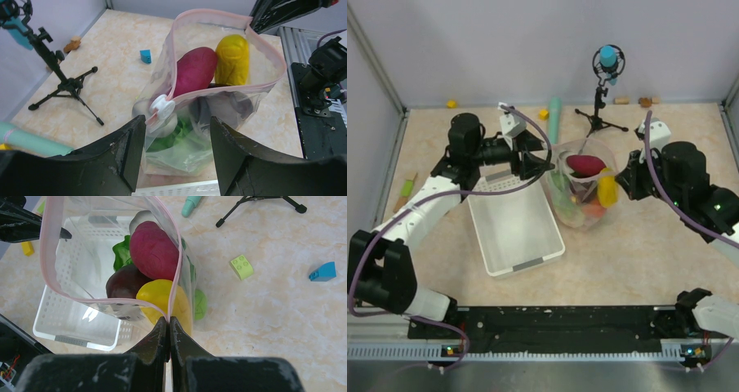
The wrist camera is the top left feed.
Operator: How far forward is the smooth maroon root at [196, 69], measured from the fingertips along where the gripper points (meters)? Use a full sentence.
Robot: For the fingertips to be even with the smooth maroon root at [196, 69], the arm must advance 0.076 meters.
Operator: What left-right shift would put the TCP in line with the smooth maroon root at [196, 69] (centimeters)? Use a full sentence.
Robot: Taken left-right from the claw, the smooth maroon root at [196, 69] is located 2.3 centimeters to the right.
